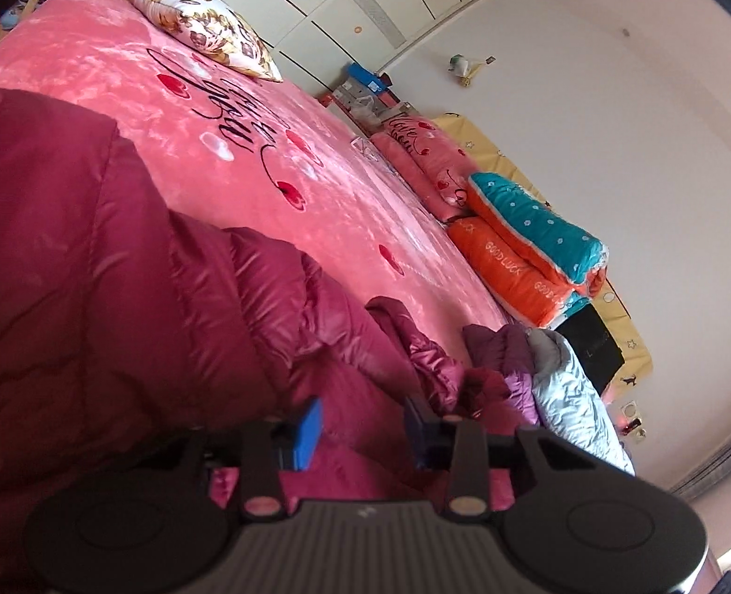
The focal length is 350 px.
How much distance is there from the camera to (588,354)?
1180mm

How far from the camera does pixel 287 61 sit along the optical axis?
1897mm

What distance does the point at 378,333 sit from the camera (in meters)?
0.232

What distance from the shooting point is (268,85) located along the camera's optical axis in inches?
27.89

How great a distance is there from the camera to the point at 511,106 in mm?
1818

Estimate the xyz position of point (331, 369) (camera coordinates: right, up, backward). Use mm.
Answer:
(-17, -37, -174)

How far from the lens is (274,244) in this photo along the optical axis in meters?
0.189

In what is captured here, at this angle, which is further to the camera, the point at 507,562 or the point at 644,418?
the point at 644,418

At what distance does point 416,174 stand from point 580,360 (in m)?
1.048

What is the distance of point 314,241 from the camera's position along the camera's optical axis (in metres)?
0.330

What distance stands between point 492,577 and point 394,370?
187mm

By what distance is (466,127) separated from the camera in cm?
191.5

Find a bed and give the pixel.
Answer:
[368, 213]

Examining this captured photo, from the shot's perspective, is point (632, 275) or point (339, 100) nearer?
point (632, 275)

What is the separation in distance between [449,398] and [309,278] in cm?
15.3

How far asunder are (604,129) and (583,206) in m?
0.545

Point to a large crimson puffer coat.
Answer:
[111, 274]

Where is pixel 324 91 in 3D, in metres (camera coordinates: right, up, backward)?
(-0.300, 1.534, -2.264)
